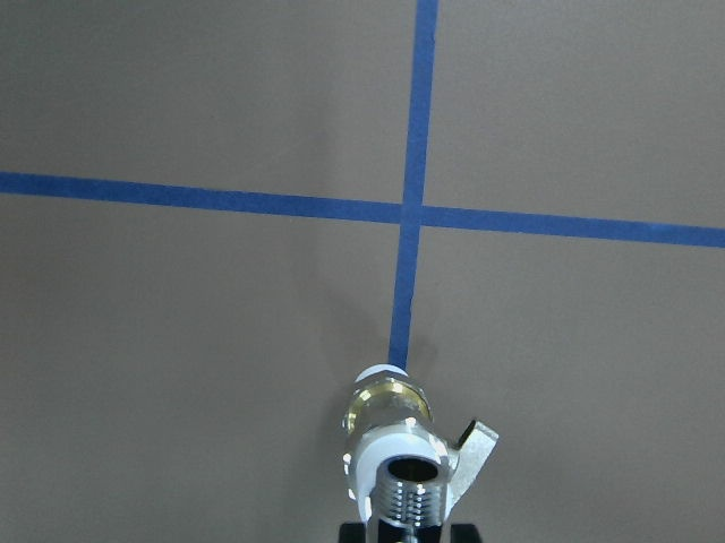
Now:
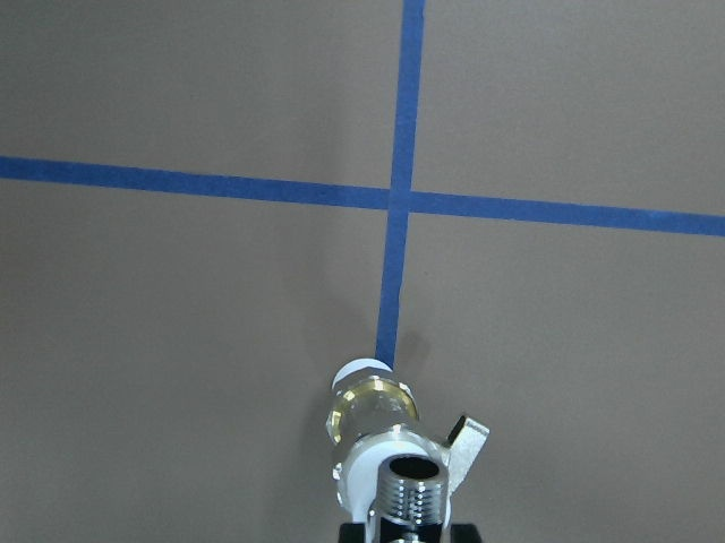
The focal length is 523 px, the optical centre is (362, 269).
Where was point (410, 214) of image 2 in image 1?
[422, 227]
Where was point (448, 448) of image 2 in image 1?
[457, 451]
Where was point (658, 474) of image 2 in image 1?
[660, 476]
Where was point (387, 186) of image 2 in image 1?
[400, 201]
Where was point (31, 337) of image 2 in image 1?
[58, 347]
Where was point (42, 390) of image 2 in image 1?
[68, 398]
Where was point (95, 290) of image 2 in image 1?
[120, 301]
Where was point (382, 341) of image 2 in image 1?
[395, 348]
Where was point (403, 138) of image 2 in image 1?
[415, 155]
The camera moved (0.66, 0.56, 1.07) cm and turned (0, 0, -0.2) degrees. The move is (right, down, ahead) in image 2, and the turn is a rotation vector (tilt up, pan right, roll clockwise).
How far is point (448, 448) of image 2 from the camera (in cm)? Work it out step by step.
Match in image 1: (457, 451)
Lens distortion: small
Without the rotation = (457, 451) rotated by (0, 0, 0.2) degrees = (456, 451)
Parallax in x = 456 - 448 = 8 px, too small to triangulate
Estimated depth ≈ 20.4 cm
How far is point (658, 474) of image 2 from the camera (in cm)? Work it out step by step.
Match in image 1: (660, 476)
Lens distortion: small
Without the rotation = (660, 476) rotated by (0, 0, 0.2) degrees = (659, 477)
Parallax in y = 477 - 474 = 3 px, too small to triangulate
Estimated depth ≈ 27.6 cm
